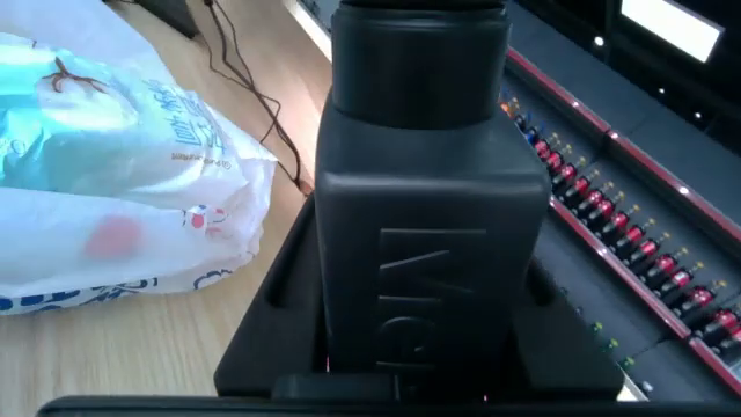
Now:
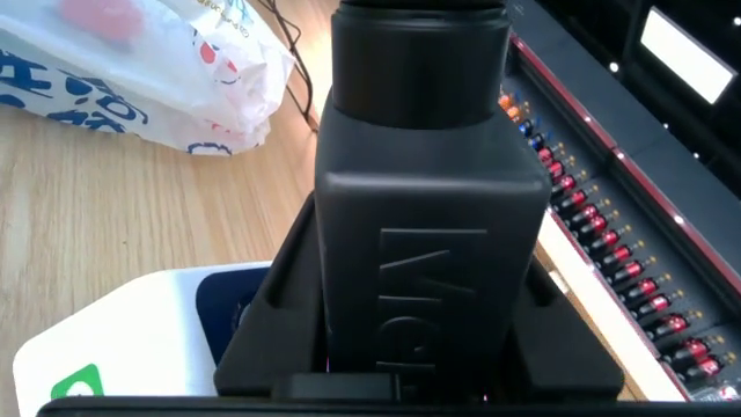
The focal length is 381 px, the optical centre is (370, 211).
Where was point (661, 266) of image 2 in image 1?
[676, 241]
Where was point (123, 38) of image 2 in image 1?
[131, 253]
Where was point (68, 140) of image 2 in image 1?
[97, 316]
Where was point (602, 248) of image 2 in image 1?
[614, 231]
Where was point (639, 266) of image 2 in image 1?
[654, 244]
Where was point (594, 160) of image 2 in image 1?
[591, 144]
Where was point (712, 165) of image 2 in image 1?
[712, 127]
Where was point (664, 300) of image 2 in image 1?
[685, 275]
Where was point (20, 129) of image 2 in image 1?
[60, 322]
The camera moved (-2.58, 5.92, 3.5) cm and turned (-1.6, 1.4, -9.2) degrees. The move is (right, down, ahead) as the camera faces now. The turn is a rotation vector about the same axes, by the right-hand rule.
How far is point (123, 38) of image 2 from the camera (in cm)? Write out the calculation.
Match in image 1: (131, 253)
Lens distortion: small
Corrected for the turn = (131, 253) rotated by (1.6, -1.4, 9.2) degrees = (115, 203)
Parallax in y = 203 − 38 = 165 px
Pixels from centre = 203 − 211 = -8 px
Depth = (focal length × move down − pixels from centre × move ahead) / parallax = (381 × 5.92 − (-8) × 3.5) / 165 = (2255.52 − (-28)) / 165 = 2283.52 / 165 = 13.8 cm
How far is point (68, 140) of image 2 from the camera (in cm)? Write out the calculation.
Match in image 1: (97, 316)
Lens distortion: small
Corrected for the turn = (97, 316) rotated by (1.6, -1.4, 9.2) degrees = (72, 260)
Parallax in y = 260 − 140 = 120 px
Pixels from centre = 260 − 211 = 49 px
Depth = (focal length × move down − pixels from centre × move ahead) / parallax = (381 × 5.92 − 49 × 3.5) / 120 = (2255.52 − 171.5) / 120 = 2084.02 / 120 = 17.4 cm
